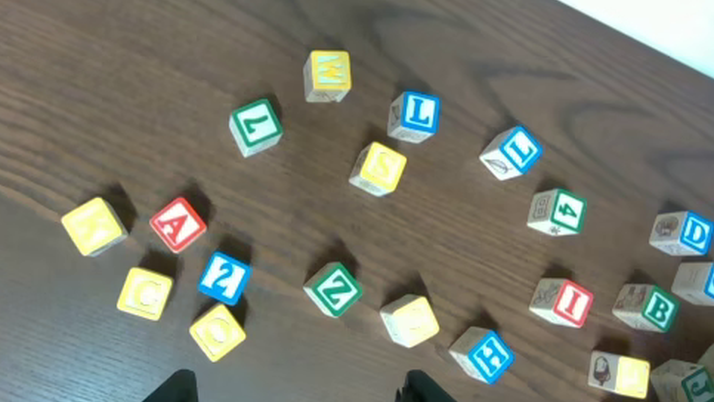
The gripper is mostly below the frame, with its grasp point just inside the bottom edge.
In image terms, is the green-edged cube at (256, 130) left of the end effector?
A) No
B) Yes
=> B
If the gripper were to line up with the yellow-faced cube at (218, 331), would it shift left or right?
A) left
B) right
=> A
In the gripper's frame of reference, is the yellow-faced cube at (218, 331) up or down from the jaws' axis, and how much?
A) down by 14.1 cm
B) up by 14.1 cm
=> A
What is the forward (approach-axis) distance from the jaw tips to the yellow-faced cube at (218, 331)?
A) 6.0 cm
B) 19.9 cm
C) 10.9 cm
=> B
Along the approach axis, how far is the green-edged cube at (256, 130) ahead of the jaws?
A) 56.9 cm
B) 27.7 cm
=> B
